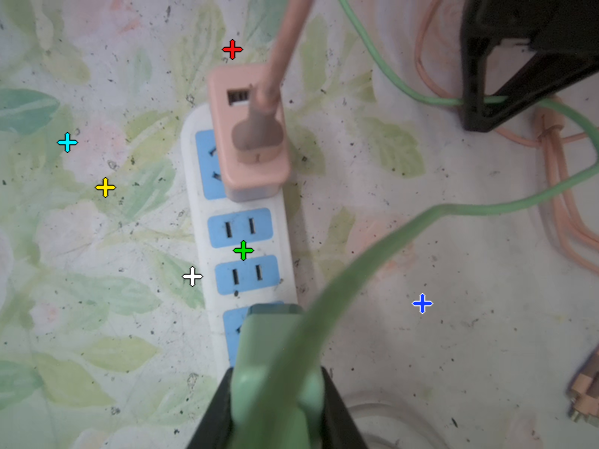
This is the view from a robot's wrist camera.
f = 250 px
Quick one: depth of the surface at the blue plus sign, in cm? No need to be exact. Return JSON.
{"estimate_cm": 18}

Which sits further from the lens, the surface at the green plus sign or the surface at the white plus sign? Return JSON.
{"estimate": "surface at the white plus sign"}

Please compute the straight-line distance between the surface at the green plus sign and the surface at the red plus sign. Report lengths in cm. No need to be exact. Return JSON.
{"estimate_cm": 12}

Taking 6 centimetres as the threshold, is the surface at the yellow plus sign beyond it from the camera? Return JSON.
{"estimate": true}

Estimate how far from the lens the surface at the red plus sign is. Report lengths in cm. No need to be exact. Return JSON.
{"estimate_cm": 16}

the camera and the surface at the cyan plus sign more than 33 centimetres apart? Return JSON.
{"estimate": false}

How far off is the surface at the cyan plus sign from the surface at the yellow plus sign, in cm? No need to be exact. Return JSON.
{"estimate_cm": 3}

